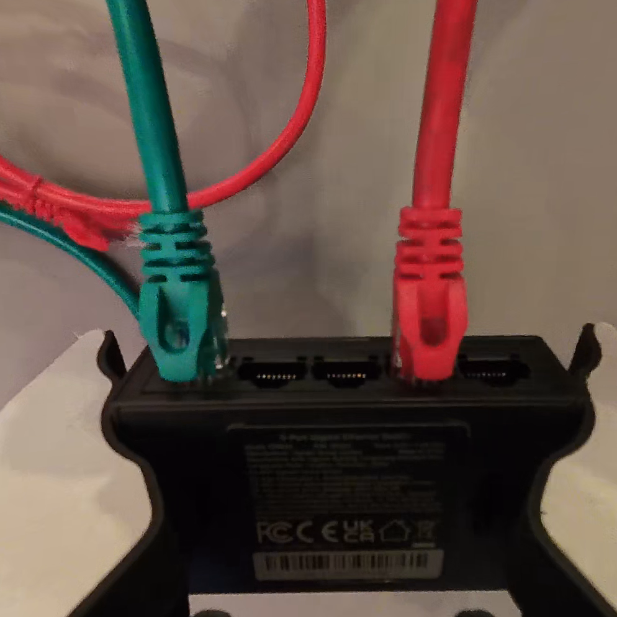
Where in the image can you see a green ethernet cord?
(180,307)

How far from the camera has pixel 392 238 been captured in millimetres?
220

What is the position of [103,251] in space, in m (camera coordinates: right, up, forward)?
(-0.075, 0.019, 0.197)

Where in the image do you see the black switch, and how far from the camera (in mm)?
(347, 462), 90 mm

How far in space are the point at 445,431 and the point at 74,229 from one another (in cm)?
15.4

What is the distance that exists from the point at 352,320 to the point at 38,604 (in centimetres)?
16.9

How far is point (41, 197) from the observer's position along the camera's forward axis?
0.179 meters

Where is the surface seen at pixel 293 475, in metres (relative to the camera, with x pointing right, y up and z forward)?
(-0.002, -0.032, 0.092)

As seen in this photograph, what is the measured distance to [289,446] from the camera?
0.089 metres

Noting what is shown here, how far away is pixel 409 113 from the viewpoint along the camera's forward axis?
0.222 m

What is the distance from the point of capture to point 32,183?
0.177m

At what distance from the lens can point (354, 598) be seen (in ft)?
0.715

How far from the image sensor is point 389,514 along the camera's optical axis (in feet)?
0.309

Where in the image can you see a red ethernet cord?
(428, 307)

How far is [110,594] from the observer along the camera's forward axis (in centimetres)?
6.2
